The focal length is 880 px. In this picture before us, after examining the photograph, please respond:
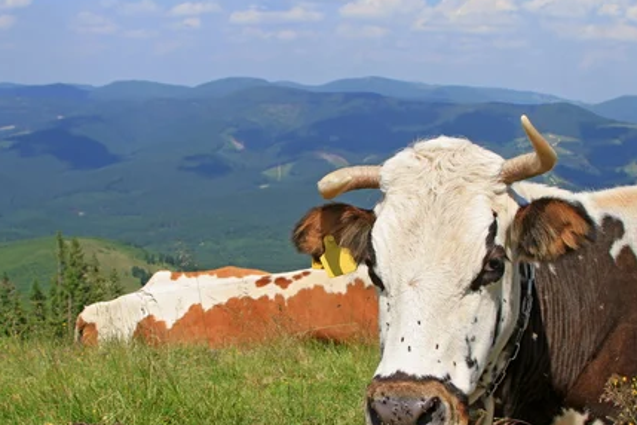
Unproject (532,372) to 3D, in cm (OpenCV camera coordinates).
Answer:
(135, 101, 549)

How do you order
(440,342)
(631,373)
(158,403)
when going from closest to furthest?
(440,342)
(631,373)
(158,403)

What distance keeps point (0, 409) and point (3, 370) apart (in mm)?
1592

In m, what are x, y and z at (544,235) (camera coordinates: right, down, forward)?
(1.27, 0.13, 4.91)

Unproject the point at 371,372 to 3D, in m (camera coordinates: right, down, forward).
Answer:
(0.55, 1.63, 8.93)

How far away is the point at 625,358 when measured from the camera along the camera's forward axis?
5.44m

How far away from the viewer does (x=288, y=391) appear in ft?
26.6

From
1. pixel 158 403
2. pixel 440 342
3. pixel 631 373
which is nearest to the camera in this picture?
pixel 440 342

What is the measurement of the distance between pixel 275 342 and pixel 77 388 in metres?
4.33

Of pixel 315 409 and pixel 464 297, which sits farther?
pixel 315 409

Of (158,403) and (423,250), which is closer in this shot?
(423,250)

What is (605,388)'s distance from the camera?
5.28 meters

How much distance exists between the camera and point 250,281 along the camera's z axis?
1357 cm

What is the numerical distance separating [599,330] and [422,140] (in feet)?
5.47

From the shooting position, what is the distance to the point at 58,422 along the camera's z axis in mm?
6988

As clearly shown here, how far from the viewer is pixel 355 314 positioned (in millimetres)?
12587

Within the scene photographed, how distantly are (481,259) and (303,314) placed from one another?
837 centimetres

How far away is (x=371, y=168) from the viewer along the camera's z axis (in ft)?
17.5

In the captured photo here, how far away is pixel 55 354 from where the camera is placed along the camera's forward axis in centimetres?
939

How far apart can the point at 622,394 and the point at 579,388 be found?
37cm

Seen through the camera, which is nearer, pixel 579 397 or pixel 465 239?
pixel 465 239

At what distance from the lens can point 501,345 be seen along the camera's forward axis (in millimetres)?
4975

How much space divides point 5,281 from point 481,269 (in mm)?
23129
